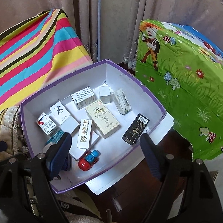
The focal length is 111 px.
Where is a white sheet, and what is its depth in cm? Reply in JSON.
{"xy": [167, 121], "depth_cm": 33.9}
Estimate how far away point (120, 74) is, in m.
0.319
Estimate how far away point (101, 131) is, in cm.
27.3
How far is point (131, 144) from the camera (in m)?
0.288
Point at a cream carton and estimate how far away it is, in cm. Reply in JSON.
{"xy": [102, 118], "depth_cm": 28.3}
